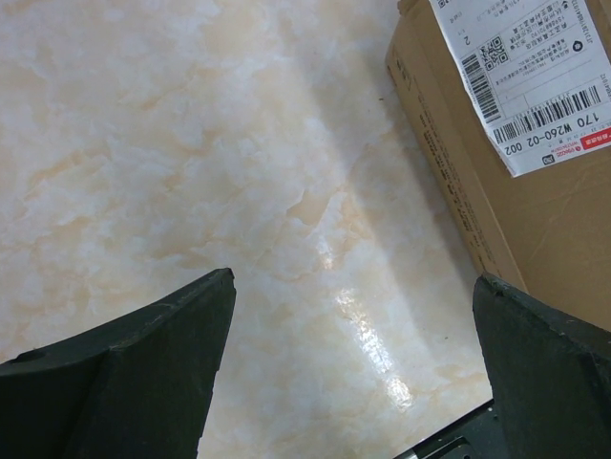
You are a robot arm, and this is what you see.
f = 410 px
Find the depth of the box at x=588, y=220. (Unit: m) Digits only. 0.213
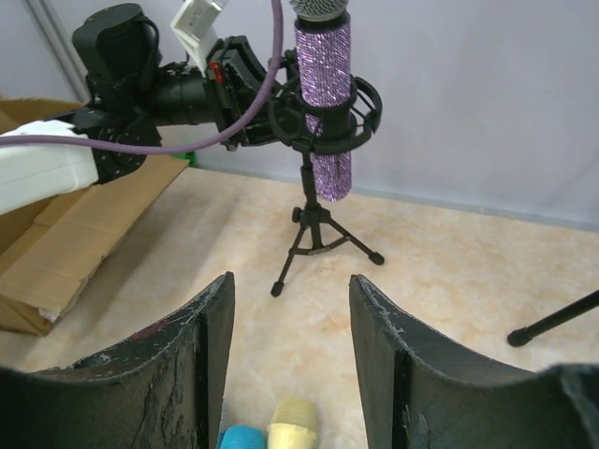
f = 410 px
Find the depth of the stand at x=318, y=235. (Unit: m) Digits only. 0.567
